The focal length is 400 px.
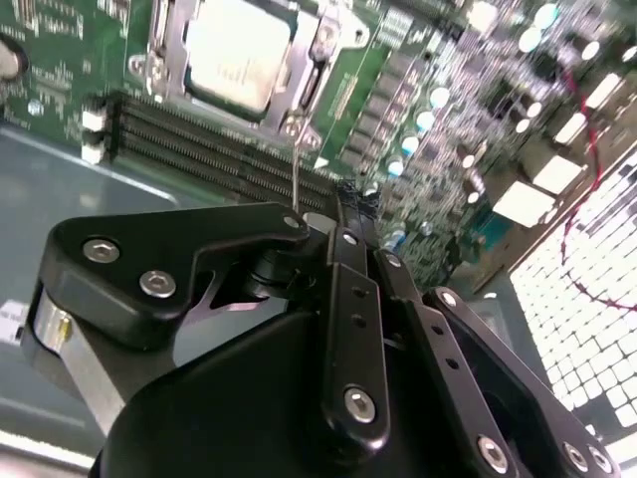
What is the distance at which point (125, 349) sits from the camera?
6.9cm

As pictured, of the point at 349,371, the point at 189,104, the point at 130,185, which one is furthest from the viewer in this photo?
the point at 130,185

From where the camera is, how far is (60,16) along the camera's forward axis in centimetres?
18.5

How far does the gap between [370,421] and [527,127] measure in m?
0.179

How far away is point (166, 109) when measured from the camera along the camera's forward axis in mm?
205

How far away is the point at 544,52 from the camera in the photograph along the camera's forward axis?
6.67 inches

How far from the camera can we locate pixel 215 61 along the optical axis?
0.181 meters

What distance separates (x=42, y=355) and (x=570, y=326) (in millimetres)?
173

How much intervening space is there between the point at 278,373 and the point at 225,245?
3.4 cm

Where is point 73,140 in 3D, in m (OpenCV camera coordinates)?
(-0.140, -0.055, 0.225)

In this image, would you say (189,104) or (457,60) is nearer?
(457,60)

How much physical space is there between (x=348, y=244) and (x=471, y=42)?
0.103 meters

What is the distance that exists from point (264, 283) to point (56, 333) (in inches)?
1.94

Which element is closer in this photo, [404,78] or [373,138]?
[404,78]

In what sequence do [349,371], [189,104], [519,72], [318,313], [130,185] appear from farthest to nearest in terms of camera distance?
[130,185] > [189,104] > [519,72] > [318,313] > [349,371]

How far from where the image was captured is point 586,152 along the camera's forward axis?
17.5 cm

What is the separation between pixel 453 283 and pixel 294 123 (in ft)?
0.443

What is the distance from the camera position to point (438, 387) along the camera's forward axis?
74 mm

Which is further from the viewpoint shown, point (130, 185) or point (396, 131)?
point (130, 185)

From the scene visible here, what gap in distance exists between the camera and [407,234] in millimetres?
238

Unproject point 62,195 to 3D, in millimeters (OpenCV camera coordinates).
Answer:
(-132, -21, 203)

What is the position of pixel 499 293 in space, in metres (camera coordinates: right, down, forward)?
(0.094, 0.029, 0.202)

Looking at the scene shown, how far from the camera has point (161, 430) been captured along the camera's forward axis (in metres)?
0.053
